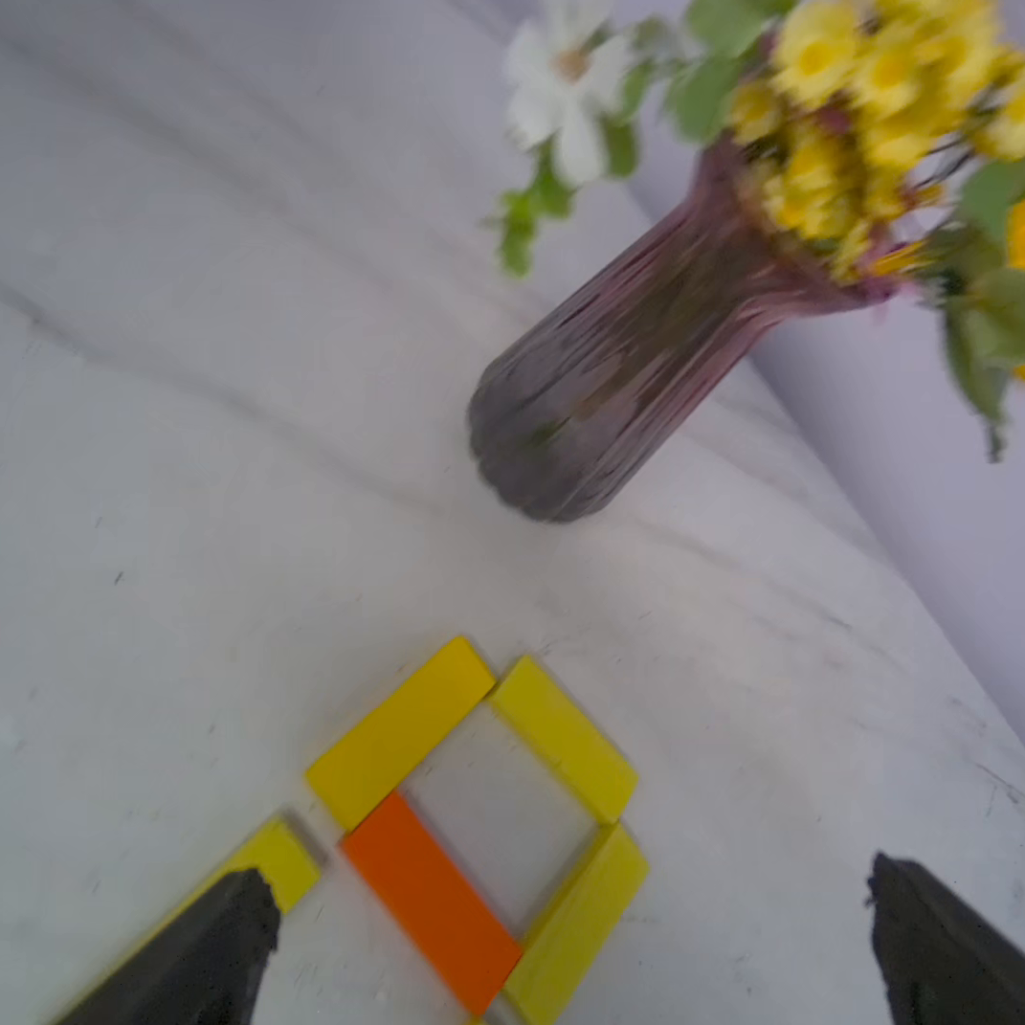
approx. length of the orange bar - 0.09 m
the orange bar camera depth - 0.28 m
